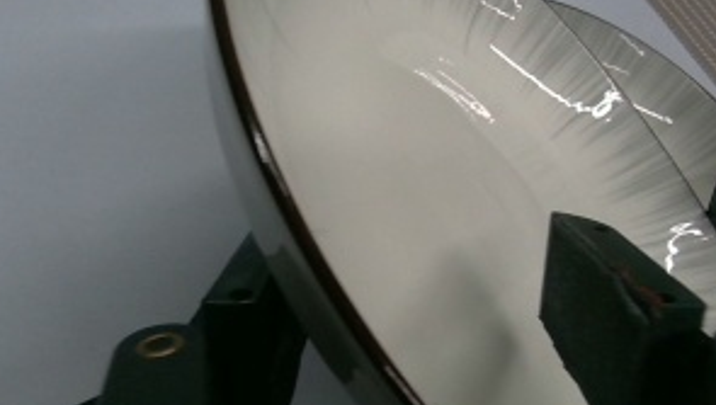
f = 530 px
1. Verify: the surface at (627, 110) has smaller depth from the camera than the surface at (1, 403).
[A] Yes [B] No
[B] No
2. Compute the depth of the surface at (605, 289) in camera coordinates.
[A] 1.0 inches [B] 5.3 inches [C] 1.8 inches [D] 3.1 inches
[D] 3.1 inches
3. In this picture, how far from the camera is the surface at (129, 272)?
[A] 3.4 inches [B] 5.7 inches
[B] 5.7 inches
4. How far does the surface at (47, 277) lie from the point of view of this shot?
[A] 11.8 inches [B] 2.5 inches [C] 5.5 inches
[C] 5.5 inches
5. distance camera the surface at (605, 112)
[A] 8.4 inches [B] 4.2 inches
[A] 8.4 inches
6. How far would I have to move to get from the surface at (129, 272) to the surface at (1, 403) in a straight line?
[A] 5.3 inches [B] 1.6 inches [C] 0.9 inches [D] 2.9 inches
[B] 1.6 inches
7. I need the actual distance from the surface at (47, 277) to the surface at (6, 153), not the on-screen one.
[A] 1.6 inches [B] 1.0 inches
[A] 1.6 inches
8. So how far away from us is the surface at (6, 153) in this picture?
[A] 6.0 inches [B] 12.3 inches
[A] 6.0 inches
